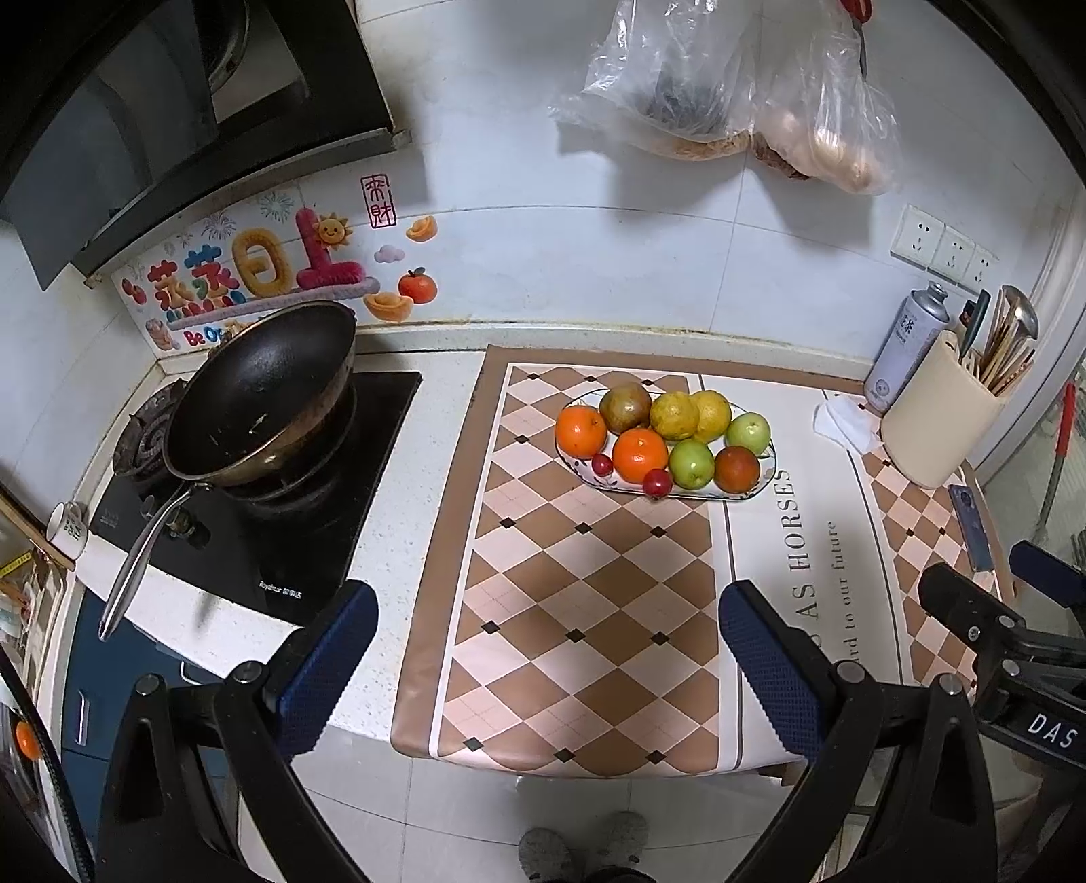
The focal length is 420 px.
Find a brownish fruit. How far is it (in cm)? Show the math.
Location: (628, 406)
Edges: (602, 416), (650, 399)
Size in the image = √((650 - 602)² + (416 - 399)²) = 51 px
True size ≈ 6.1 cm
Distance = focal length · true size / size in the image = 420 · 6.1 / 51 = 50.2 cm
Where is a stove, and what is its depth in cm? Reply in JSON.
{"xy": [273, 550], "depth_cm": 43.5}
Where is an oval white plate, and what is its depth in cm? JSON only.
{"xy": [582, 467], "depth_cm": 48.3}
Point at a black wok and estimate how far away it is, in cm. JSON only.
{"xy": [265, 390], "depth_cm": 52.0}
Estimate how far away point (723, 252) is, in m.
0.48
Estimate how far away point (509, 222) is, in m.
0.48
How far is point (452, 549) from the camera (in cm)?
44.1
